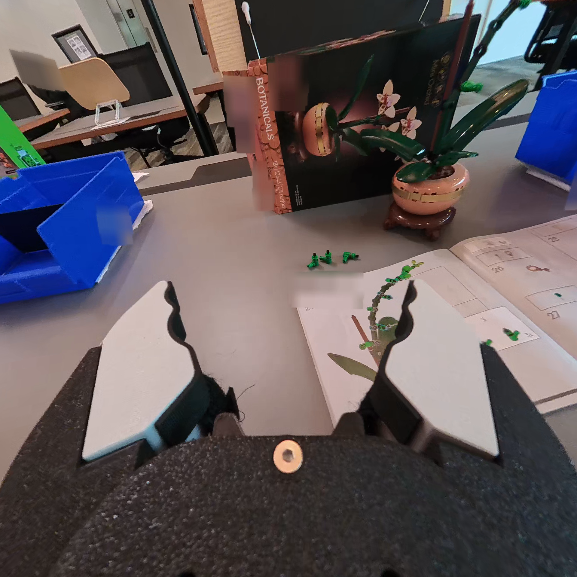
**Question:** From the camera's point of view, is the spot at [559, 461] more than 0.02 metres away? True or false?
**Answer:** true

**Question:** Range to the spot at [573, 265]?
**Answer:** about 0.250 metres

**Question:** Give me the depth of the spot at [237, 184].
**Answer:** about 0.527 metres

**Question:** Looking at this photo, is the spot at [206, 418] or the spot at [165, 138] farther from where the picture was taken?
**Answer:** the spot at [165, 138]

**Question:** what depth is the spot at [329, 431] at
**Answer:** about 0.185 metres

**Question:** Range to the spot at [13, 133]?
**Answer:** about 0.614 metres

